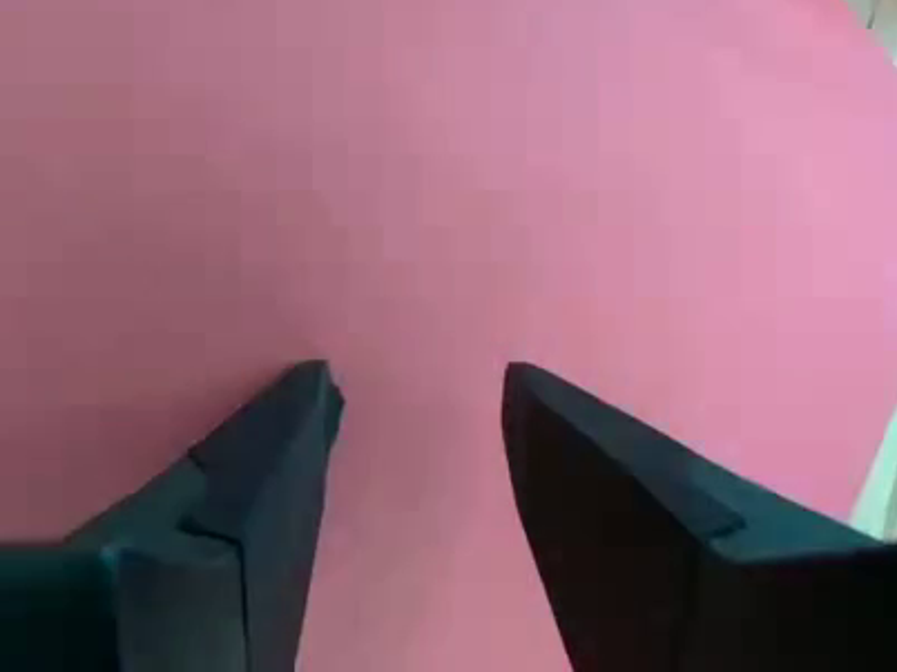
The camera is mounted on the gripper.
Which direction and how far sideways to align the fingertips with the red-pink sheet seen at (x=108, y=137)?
Left 4.1 cm
